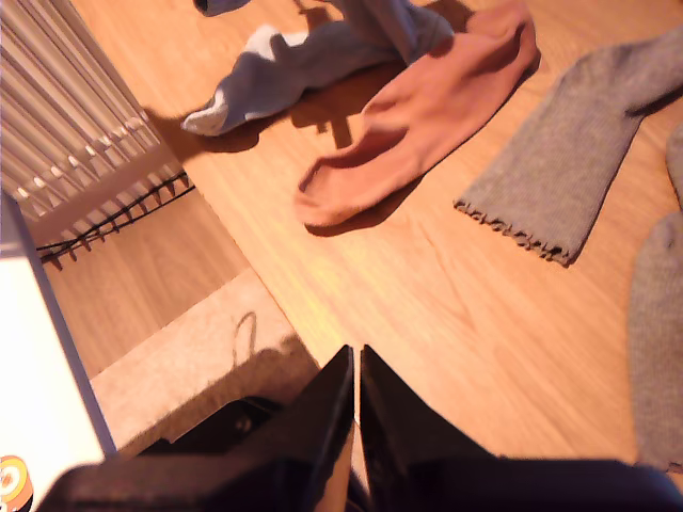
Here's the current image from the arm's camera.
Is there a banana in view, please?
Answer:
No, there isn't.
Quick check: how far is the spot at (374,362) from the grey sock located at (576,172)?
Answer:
11 inches
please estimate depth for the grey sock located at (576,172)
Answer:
13 inches
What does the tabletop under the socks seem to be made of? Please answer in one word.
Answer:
Wood
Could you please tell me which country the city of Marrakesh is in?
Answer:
Marrakesh is in Morocco.
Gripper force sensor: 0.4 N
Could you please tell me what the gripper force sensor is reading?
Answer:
0.4 N
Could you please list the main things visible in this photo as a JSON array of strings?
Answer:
["orange sock", "light blue-grey sock", "grey socks", "wooden table", "white radiator", "black gripper", "black cable", "round orange sticker"]
